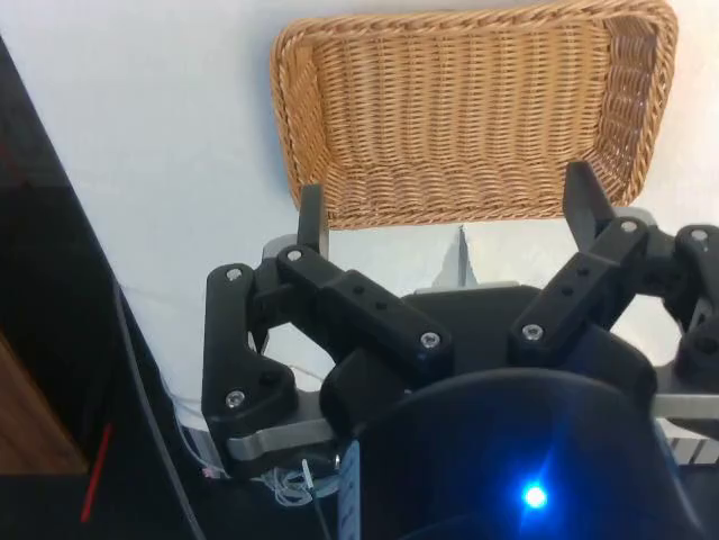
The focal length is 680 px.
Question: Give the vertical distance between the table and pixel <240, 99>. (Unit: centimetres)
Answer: It's 0.0 cm up.

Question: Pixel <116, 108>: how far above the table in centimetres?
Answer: Its height is 0.0 cm.

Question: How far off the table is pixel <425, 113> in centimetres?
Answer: It's 1.5 cm up.

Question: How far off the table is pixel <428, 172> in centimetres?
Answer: Its height is 2.0 cm.

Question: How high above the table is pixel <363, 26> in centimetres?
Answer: It's 6.3 cm up.

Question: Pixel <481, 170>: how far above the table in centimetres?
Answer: Its height is 2.0 cm.

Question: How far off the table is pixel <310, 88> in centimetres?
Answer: Its height is 2.7 cm.

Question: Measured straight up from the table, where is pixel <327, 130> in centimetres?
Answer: Its height is 1.6 cm.

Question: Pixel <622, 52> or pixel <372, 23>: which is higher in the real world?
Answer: Pixel <372, 23> is higher.

